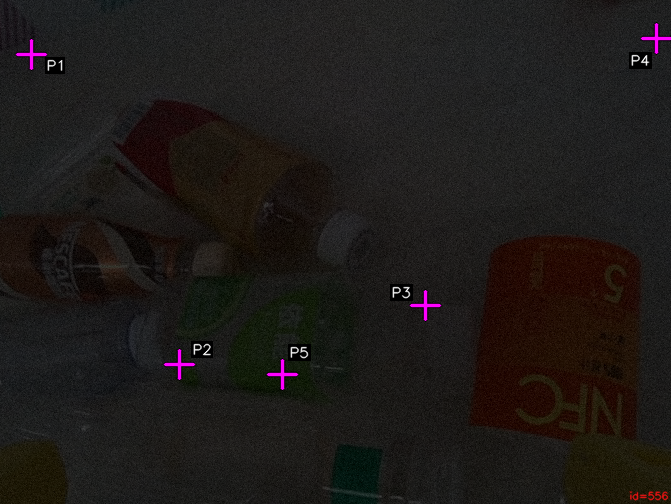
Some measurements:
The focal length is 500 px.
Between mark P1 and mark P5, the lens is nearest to mark P5.
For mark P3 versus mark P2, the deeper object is mark P3.
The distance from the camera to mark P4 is 304mm.
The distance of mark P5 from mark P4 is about 286mm.
